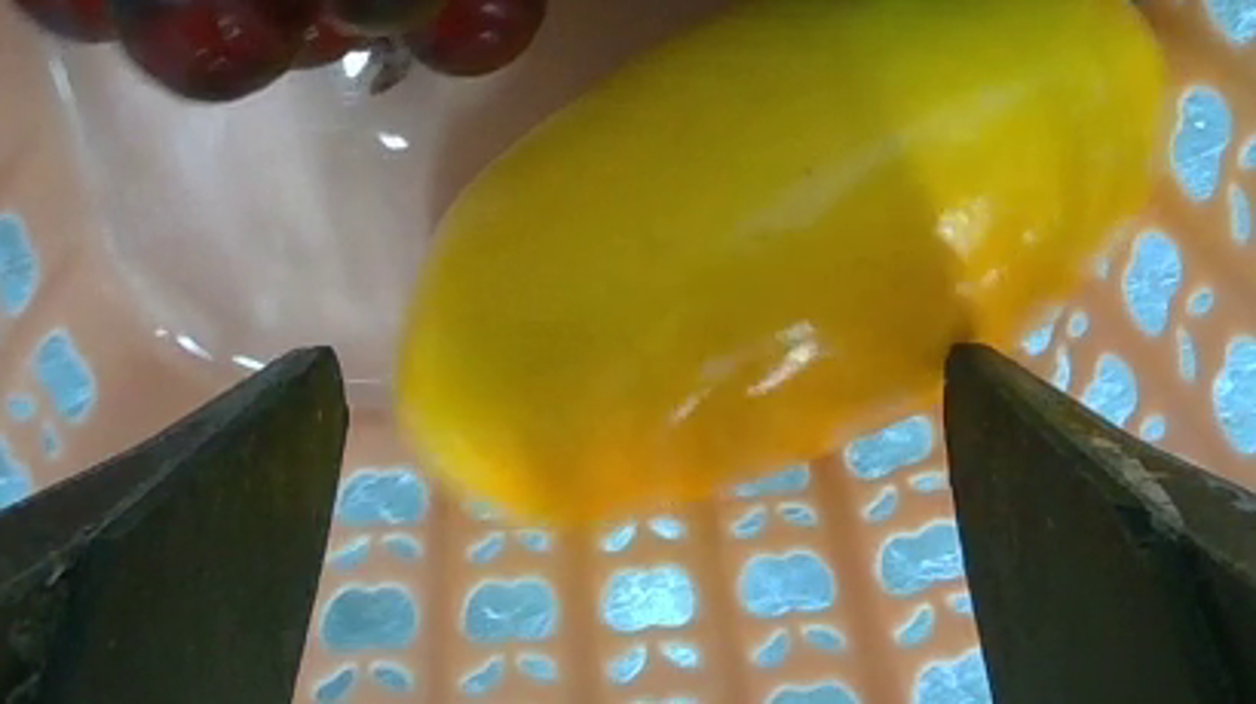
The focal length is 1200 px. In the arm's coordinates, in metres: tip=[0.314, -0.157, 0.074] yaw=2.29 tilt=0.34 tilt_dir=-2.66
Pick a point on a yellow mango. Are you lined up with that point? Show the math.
Yellow mango: at (721, 270)
Where the gripper would land: (637, 360)
Offset right in the picture ≈ 0.010 m
Offset up in the picture ≈ 0.014 m
Picture right, in the arm's axes = (cos(yaw), sin(yaw)) = (cos(2.29), sin(2.29)) = (-0.659, 0.752)
Picture up, in the arm's axes = (-sin(yaw), cos(yaw)) = (-0.752, -0.659)
Move = offset right × picture right + offset up × picture up = 0.010 × (-0.659, 0.752) + 0.014 × (-0.752, -0.659) = (-0.017, -0.002) m
New position = tip + move = (0.314, -0.157) + (-0.017, -0.002) = (0.297, -0.159) m
Distance to move = √((-0.017)² + (-0.002)²) = 0.017 m
Lined up (within 0.02 m)? 0.017 < 0.02, so yes
